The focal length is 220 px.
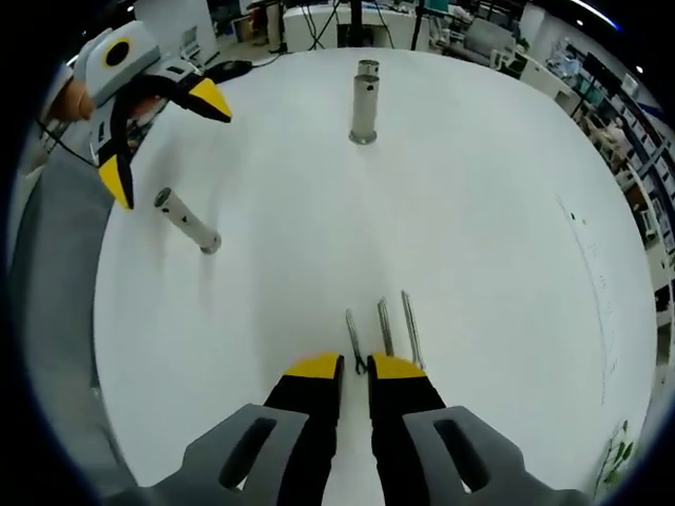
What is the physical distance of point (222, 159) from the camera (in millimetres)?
179

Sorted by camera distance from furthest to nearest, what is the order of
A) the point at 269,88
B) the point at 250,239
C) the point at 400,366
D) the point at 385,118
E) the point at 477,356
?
the point at 269,88
the point at 385,118
the point at 250,239
the point at 477,356
the point at 400,366

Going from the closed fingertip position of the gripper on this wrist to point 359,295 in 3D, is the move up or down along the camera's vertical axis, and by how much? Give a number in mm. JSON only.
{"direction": "up", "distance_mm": 39}

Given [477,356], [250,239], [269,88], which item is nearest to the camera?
[477,356]

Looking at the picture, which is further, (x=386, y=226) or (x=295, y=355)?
(x=386, y=226)

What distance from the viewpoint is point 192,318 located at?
0.408 ft

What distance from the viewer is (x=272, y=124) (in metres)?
0.20

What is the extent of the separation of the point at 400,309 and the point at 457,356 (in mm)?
50

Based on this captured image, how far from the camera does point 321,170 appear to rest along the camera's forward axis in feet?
0.56

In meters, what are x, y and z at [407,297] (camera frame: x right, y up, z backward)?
(0.037, -0.025, -0.134)

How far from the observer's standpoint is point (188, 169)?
17.6 cm

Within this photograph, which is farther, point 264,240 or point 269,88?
point 269,88

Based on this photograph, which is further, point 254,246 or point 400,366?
point 254,246

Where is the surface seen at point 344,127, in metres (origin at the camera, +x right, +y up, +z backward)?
(-0.004, 0.129, -0.195)

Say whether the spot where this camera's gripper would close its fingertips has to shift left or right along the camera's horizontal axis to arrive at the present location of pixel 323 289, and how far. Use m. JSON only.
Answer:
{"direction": "left", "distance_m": 0.019}

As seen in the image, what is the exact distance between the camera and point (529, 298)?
0.439 ft

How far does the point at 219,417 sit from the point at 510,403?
0.20 meters

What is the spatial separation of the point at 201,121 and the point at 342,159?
8.68 inches

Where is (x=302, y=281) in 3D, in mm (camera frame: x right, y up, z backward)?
(-29, -15, -137)

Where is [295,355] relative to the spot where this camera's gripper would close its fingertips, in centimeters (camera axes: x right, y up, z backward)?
(-3.5, 0.4, 0.5)

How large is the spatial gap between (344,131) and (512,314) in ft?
0.71

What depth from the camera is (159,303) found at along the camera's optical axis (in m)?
0.13

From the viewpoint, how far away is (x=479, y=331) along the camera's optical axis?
4.96 inches

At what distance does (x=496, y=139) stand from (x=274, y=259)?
0.931 feet

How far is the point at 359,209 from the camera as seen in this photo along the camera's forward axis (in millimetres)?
157

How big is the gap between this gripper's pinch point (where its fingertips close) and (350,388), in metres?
0.02

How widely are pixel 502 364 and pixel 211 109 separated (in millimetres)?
277
